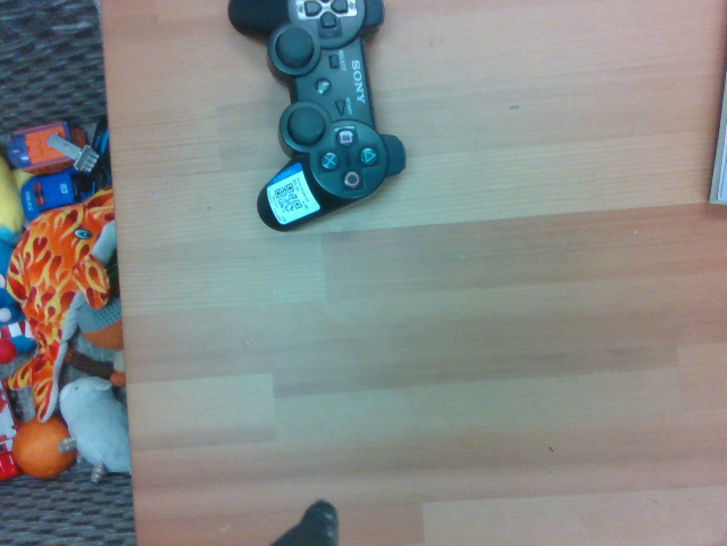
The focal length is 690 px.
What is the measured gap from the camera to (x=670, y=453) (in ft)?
1.42

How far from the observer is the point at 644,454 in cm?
43.2

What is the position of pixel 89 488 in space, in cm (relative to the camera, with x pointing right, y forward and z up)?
(-32.4, 81.7, -26.2)

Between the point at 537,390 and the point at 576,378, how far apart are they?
0.03m

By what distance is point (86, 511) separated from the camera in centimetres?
76.1

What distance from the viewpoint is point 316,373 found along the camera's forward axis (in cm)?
44.1

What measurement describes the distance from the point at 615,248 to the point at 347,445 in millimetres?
210

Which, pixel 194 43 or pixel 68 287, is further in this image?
pixel 68 287

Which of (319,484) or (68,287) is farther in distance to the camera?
(68,287)

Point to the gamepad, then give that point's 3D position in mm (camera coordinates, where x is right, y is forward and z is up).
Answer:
(324, 108), at (-24, 400, 91)

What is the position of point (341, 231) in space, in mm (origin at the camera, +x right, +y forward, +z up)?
(-15, 443, 22)

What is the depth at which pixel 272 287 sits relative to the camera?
1.456 ft

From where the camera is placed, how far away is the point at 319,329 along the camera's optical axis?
0.44m

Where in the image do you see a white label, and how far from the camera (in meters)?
(292, 197), 0.412 meters

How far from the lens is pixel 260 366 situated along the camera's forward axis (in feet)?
1.45

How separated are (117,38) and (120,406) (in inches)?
21.61

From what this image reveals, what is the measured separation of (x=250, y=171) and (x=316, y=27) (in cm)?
9.9

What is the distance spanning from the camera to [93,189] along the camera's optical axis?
34.65 inches
